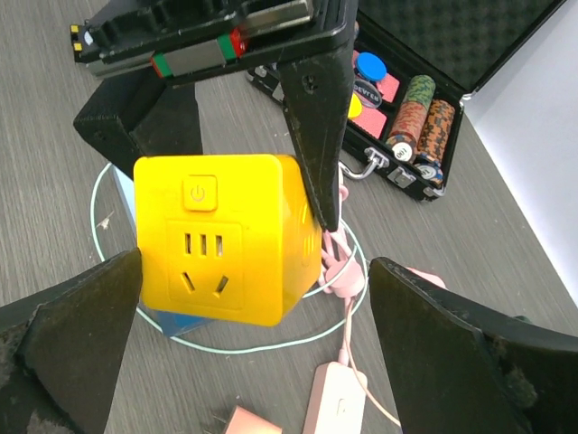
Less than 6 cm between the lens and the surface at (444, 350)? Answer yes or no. No
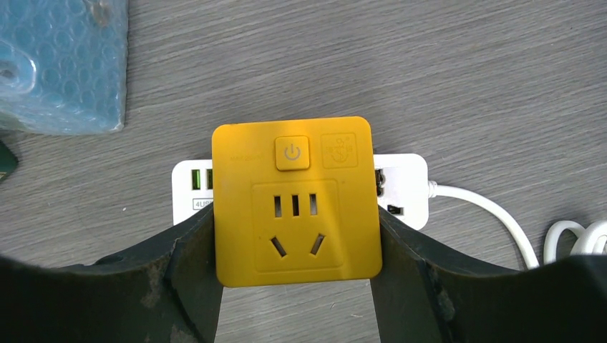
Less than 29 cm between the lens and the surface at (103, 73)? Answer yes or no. Yes
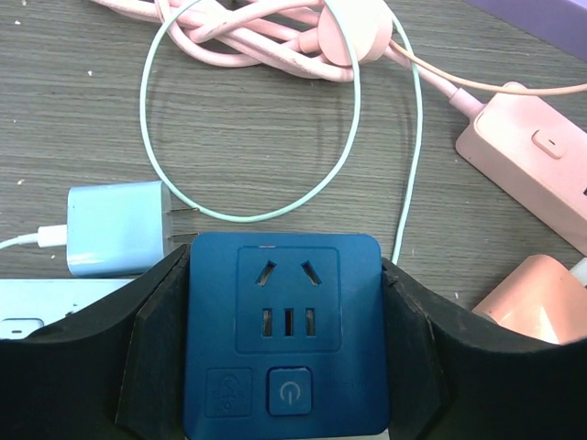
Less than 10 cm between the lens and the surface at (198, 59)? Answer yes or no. No
